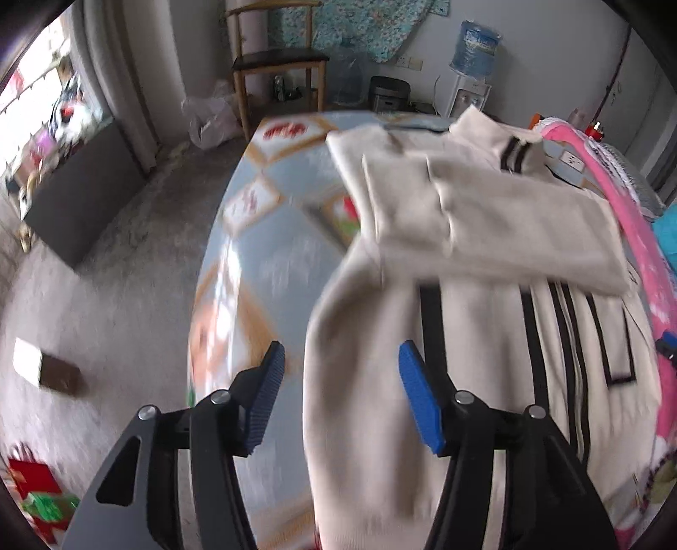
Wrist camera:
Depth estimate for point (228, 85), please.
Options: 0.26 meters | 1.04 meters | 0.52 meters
1.04 meters
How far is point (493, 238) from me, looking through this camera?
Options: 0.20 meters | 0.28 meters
0.20 meters
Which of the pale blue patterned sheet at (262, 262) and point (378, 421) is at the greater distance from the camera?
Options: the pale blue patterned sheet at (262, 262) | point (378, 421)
the pale blue patterned sheet at (262, 262)
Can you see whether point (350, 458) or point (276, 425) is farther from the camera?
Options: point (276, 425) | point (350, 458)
point (276, 425)
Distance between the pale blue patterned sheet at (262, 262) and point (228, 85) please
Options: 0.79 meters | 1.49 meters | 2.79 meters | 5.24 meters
1.49 meters
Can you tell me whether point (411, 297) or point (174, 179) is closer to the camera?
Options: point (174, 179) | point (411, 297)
point (411, 297)
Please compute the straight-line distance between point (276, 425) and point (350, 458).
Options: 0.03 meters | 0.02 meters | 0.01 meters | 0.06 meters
0.06 meters
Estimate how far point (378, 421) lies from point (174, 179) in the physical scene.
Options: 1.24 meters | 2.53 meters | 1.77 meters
1.24 meters
